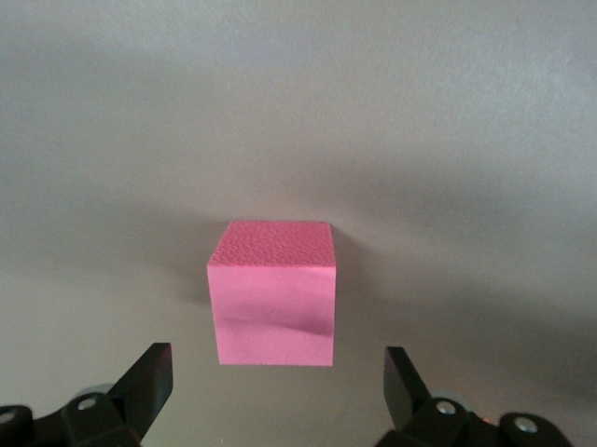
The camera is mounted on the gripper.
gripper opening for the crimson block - 2.3 inches
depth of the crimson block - 6.8 inches
